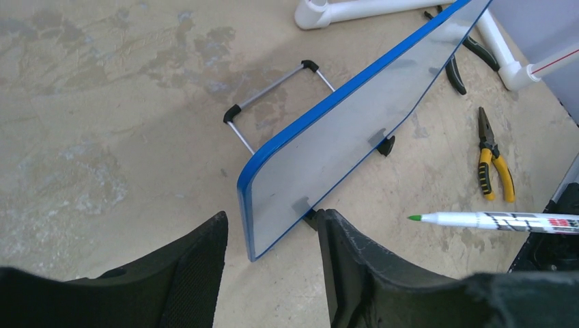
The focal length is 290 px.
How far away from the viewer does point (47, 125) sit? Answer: It's 11.3in away.
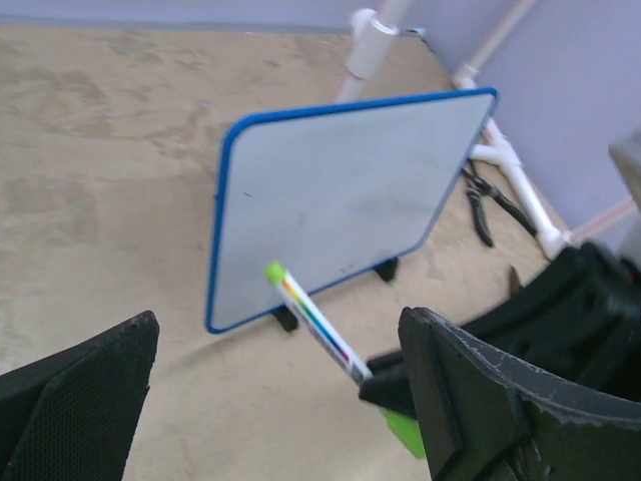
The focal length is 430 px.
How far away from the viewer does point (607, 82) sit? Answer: It's 27.8in away.
